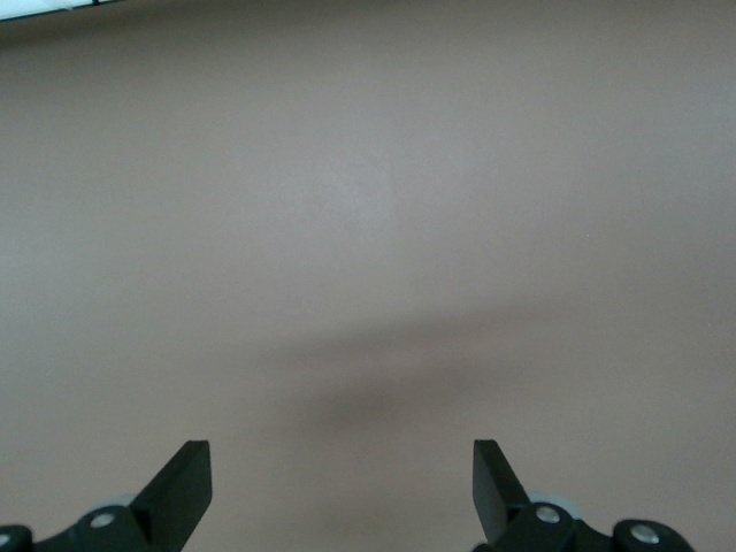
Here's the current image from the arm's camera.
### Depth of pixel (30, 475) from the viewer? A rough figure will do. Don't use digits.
Fifty-seven centimetres.

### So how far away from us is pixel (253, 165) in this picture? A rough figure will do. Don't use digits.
Fifty-three centimetres.

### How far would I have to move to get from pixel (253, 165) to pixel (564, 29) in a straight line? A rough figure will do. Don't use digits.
Forty centimetres.

